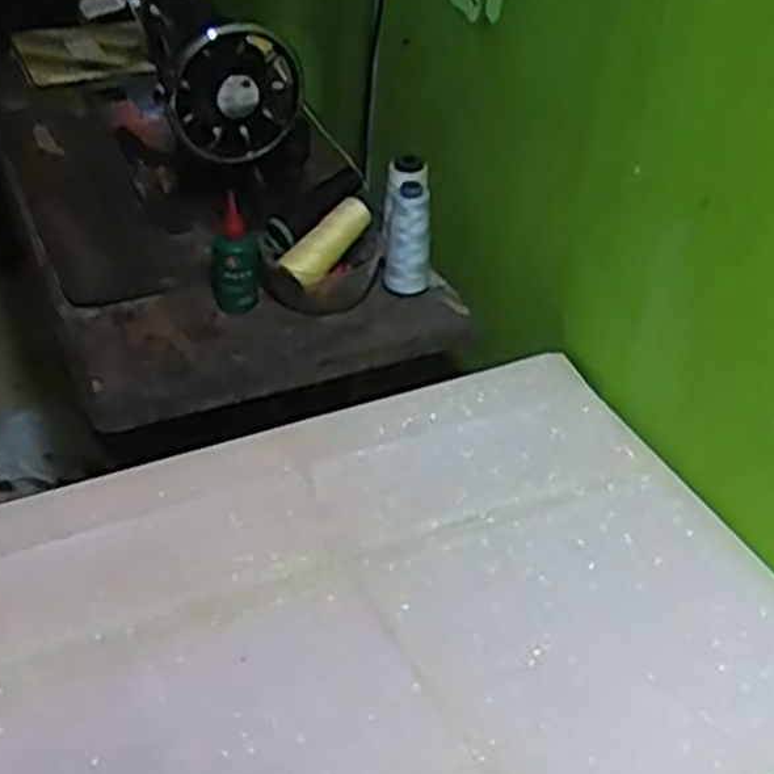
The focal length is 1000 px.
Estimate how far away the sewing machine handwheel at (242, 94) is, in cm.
100.1
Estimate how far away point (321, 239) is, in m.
0.974
